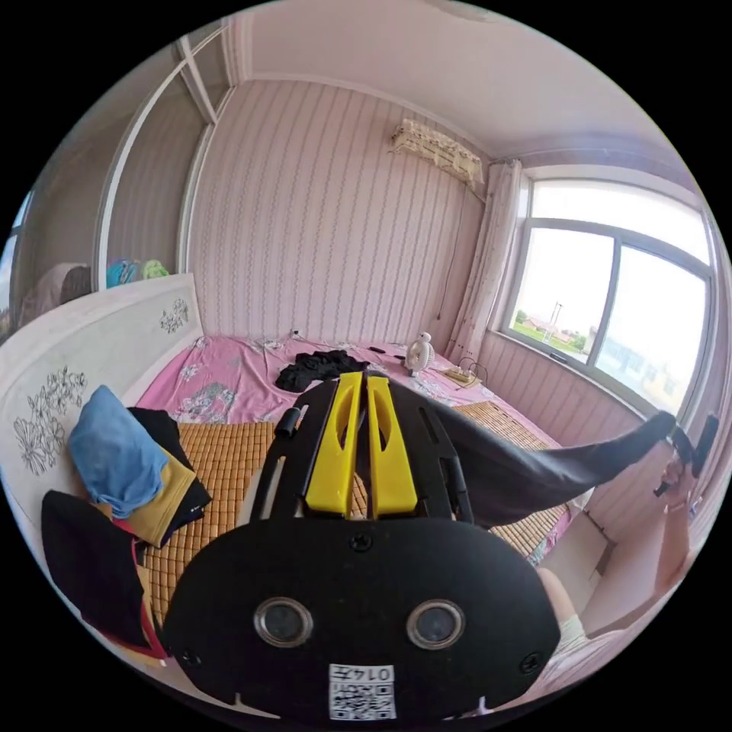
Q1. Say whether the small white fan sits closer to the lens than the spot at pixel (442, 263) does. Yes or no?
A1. yes

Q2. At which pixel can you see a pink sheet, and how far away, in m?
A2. (221, 370), 1.27 m

